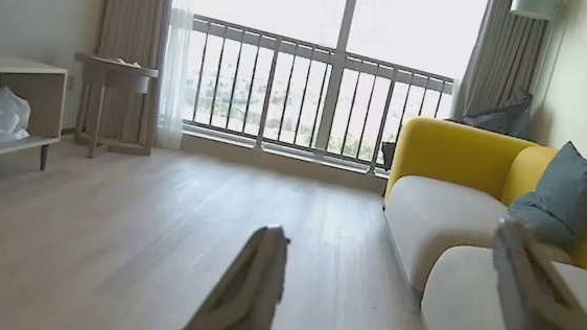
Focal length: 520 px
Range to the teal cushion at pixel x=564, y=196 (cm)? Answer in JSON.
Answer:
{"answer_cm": 155.1}
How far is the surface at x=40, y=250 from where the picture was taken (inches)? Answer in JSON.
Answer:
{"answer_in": 68.8}
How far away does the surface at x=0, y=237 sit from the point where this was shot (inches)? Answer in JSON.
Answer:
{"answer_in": 70.6}
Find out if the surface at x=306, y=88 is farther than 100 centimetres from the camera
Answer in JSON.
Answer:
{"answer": true}
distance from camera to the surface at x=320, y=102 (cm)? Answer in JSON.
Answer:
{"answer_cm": 349.7}
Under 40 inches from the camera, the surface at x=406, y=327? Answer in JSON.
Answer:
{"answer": false}
